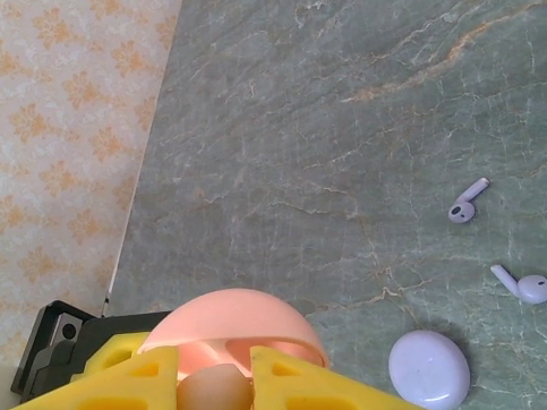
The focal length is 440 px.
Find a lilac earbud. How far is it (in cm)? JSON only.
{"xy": [463, 210], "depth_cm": 28.1}
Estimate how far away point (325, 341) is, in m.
0.360
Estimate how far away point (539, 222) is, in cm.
25.7
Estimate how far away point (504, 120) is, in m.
0.281
